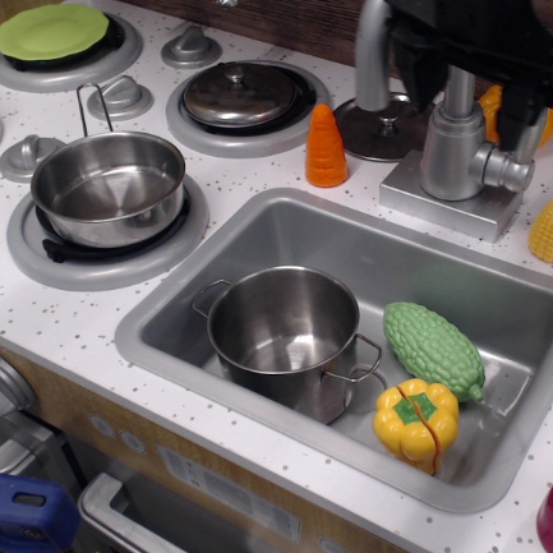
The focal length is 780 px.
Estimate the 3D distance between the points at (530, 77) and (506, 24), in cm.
2.6
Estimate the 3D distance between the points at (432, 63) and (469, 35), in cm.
6.7
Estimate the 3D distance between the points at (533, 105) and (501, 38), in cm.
3.5
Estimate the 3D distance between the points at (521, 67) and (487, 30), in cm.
2.3
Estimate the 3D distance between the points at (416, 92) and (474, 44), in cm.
6.9
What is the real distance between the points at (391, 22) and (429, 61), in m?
0.037
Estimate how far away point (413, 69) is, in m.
0.398
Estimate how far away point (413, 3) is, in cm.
36.4
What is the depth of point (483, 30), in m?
0.343
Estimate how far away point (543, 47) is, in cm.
34.2
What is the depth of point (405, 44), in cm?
37.9
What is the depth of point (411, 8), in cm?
36.2
